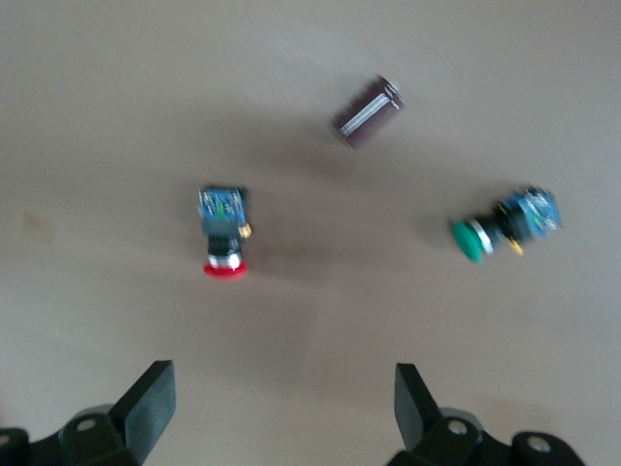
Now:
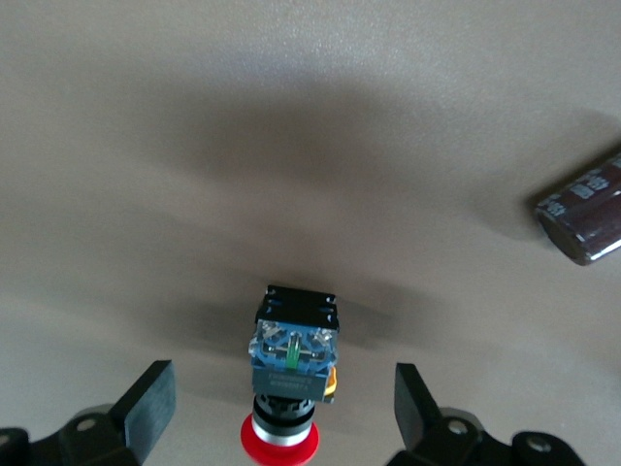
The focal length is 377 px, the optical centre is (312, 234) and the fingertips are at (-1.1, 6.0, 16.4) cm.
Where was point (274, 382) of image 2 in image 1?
[212, 227]
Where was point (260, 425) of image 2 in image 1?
[212, 257]
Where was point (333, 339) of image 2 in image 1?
[240, 201]
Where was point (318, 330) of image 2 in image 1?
[231, 195]
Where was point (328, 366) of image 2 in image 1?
[240, 216]
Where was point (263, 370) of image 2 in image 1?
[206, 221]
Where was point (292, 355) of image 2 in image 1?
[220, 211]
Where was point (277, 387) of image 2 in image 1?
[215, 230]
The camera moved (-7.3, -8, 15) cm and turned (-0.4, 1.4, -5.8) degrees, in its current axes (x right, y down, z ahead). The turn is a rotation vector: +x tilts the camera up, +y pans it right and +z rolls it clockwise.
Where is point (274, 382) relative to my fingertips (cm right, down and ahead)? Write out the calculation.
Same point in image 1: (212, 227)
Lens distortion: small
Corrected for the turn = (212, 227) rotated by (0.4, -1.4, 5.8) degrees = (203, 214)
Disparity in y = 214 − 382 = -168 px
Pixels from centre = 214 − 234 = -20 px
Depth = (focal length × move down − pixels from centre × move ahead) / disparity = (377 × (-8) − (-20) × 15) / (-168) = (-3016 − (-300)) / (-168) = -2716 / (-168) = 16.2 cm
Right of the camera = (x − centre x) × depth / focal length = (274 − 312) × 16.2 / 377 = -1.6 cm
Down from the camera = (y − centre y) × depth / focal length = (382 − 234) × 16.2 / 377 = 6.4 cm
Offset = (right, down, depth) − fingertips = (-1.6, 6.4, 16.2) − (-1.1, 6.0, 16.4) = (-0.5, 0.4, -0.2) cm
Would closing now pinch that exact spot? yes
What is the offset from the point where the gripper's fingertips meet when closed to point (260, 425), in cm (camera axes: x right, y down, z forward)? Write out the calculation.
Same point in image 1: (212, 257)
Lens distortion: small
Corrected for the turn = (212, 257) rotated by (0.4, -1.4, 5.8) degrees = (200, 244)
Disparity in y = 244 − 425 = -181 px
Pixels from centre = 244 − 234 = 10 px
Depth = (focal length × move down − pixels from centre × move ahead) / disparity = (377 × (-8) − 10 × 15) / (-181) = (-3016 − 150) / (-181) = -3166 / (-181) = 17.5 cm
Right of the camera ≈ -2.5 cm
Down from the camera ≈ 9.0 cm
Offset = (right, down, depth) − fingertips = (-2.5, 9.0, 17.5) − (-1.1, 6.0, 16.4) = (-1.4, 3.0, 1.1) cm
Would closing now pinch that exact spot? no
